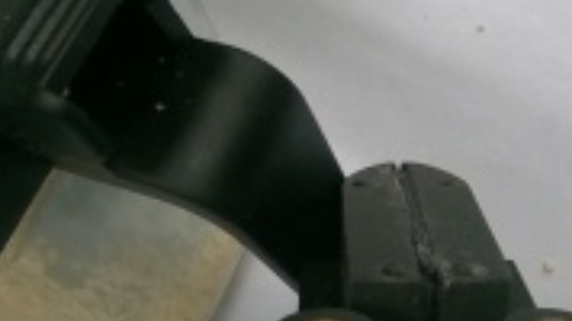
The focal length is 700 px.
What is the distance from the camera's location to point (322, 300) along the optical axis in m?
0.08

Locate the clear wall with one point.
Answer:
(98, 300)

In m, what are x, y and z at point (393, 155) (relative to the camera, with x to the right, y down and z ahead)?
(0.024, -0.001, 0.153)

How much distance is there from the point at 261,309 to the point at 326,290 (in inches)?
2.41

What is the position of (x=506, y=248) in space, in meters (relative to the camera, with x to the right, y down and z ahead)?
(0.044, 0.018, 0.137)

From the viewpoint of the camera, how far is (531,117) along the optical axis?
14.9cm

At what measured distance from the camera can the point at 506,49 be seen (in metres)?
0.16

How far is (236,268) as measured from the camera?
14.8 centimetres

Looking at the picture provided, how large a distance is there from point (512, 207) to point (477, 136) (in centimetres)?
1.9

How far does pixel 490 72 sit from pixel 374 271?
0.310 feet

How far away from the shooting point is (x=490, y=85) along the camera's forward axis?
15.6 cm

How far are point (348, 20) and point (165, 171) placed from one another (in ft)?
0.37

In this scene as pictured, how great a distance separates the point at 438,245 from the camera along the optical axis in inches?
3.14

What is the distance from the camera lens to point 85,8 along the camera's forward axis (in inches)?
2.56

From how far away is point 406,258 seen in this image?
7.8 centimetres
